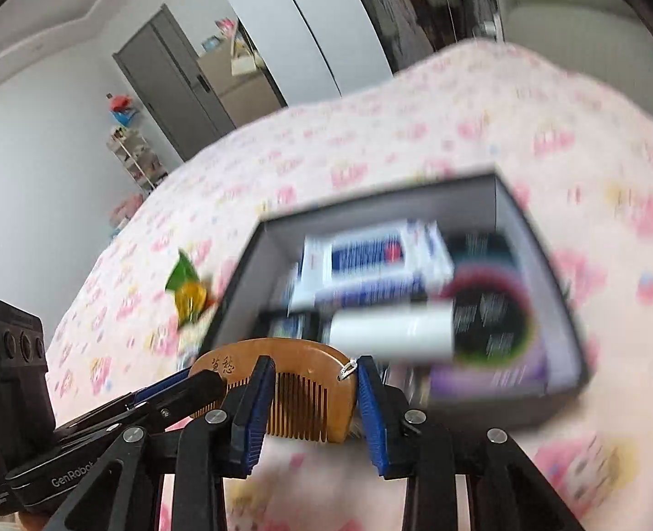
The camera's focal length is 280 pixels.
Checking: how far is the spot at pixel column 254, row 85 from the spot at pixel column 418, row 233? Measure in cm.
About 204.9 centimeters.
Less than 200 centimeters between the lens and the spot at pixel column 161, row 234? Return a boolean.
True
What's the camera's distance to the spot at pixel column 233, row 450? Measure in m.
Roughly 0.061 meters.
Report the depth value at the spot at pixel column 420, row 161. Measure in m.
Looks like 0.484 meters.
